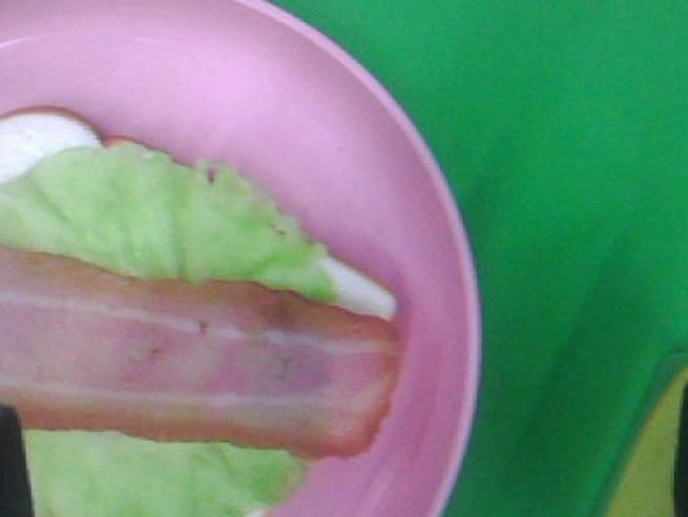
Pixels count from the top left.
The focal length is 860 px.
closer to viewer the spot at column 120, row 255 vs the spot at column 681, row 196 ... spot at column 120, row 255
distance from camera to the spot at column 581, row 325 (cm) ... 31.0
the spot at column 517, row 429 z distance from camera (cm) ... 30.1
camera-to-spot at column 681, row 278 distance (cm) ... 32.3
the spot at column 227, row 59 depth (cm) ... 26.0
